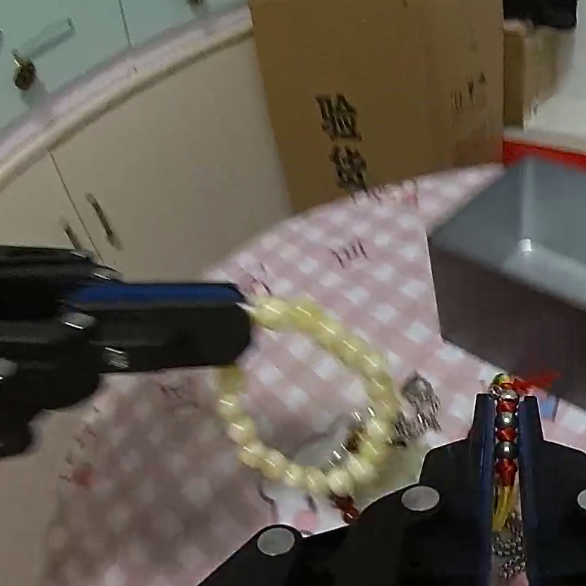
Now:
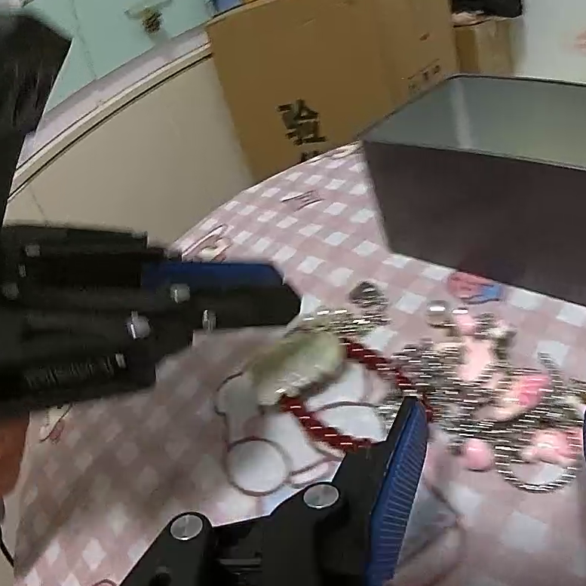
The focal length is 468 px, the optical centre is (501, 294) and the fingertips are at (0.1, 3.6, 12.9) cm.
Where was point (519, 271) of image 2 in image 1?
[571, 380]
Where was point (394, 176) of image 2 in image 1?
[452, 266]
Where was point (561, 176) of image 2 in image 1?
out of view
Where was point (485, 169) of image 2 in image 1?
[556, 302]
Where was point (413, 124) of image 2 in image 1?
[479, 222]
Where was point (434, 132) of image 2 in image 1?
[500, 233]
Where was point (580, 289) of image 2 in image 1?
out of view
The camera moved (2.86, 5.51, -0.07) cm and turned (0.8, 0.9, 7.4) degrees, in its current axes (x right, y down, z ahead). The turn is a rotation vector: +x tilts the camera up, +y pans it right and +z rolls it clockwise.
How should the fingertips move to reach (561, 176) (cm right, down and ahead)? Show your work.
Match in image 1: out of view, so can't triangulate
Estimated depth: about 16.6 cm
Right of the camera = (x - centre x) * depth / focal length = (561 - 501) * 16.6 / 468 = 2.1 cm
Down from the camera = (y - centre y) * depth / focal length = (176 - 294) * 16.6 / 468 = -4.2 cm
Offset = (right, down, depth) - fingertips = (2.1, -4.2, 16.6) - (0.1, 3.6, 12.9) = (2.0, -7.8, 3.7) cm
If I closed now, would that point be between the fingertips? no
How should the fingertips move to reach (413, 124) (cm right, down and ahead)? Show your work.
Match in image 1: (479, 222)
Lens distortion: too large to triangulate
Estimated depth: about 21.0 cm
Right of the camera: about -4.2 cm
Down from the camera: about -8.1 cm
Offset = (right, down, depth) - fingertips = (-4.2, -8.1, 21.0) - (0.1, 3.6, 12.9) = (-4.3, -11.7, 8.1) cm
If I closed now, would that point be between the fingertips? no
